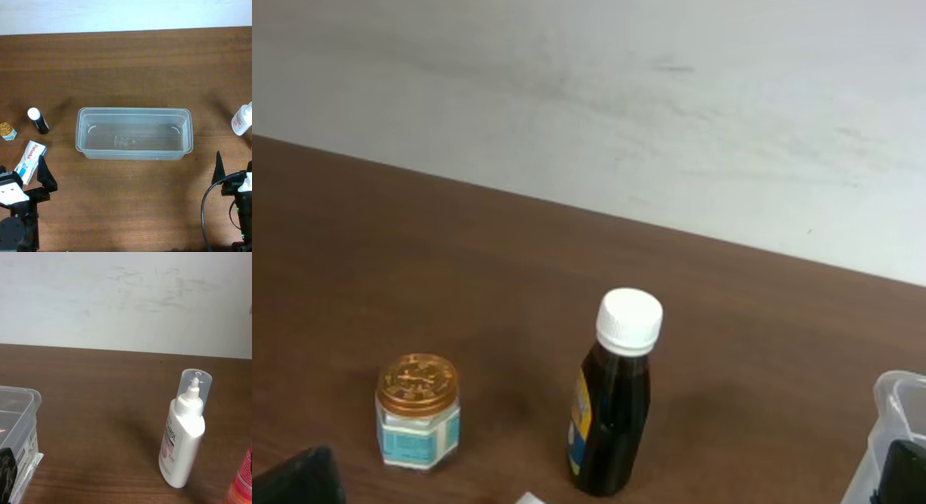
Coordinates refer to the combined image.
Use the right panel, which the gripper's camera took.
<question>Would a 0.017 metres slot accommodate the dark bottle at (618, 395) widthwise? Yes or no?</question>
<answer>No</answer>
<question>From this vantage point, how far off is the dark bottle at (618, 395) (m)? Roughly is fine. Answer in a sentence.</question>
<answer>That's 0.27 metres.</answer>
